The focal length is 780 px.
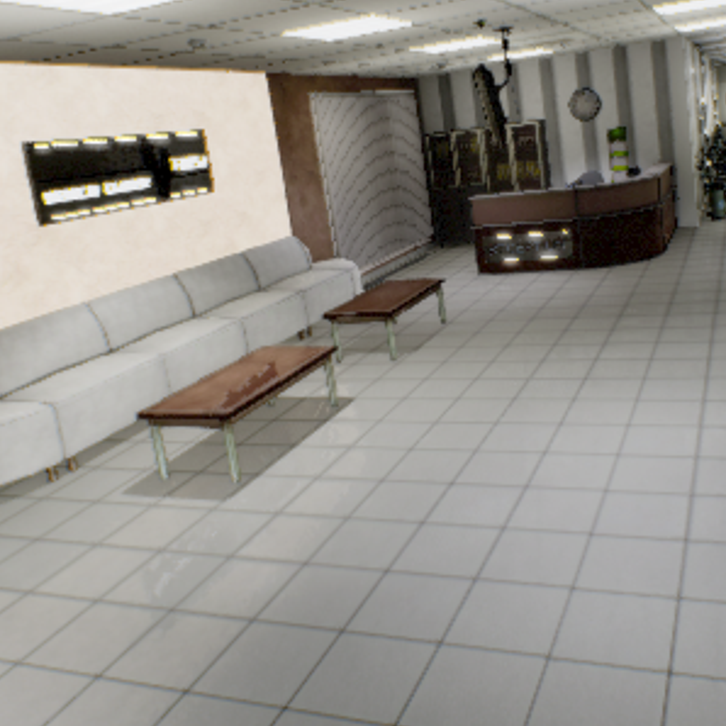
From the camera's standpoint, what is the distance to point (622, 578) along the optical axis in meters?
3.86

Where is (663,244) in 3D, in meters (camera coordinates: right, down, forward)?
(4.58, -1.81, 11.20)

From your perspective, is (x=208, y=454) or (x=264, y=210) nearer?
(x=208, y=454)

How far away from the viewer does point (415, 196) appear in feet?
46.3

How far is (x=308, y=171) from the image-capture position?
11158 millimetres

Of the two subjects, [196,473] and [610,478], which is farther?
[196,473]

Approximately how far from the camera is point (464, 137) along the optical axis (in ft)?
47.2

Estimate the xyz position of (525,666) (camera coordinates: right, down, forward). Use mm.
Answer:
(708, 1249, 3430)

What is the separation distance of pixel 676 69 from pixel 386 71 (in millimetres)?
5011

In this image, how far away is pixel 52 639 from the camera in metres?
4.36

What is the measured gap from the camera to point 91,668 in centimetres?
405

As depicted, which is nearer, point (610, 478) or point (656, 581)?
point (656, 581)

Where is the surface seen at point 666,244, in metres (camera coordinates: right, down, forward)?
(4.77, -1.86, 11.56)

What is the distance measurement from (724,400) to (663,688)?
10.1ft

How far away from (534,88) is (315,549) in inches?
444

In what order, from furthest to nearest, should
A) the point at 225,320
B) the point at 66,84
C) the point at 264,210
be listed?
the point at 264,210
the point at 225,320
the point at 66,84

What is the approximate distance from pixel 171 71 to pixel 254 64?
0.96 m

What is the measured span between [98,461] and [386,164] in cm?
804

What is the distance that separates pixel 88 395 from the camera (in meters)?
6.62

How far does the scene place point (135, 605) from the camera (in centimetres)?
451

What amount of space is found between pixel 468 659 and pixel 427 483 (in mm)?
1766

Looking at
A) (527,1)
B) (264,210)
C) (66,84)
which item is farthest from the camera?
(264,210)

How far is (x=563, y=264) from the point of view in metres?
11.0
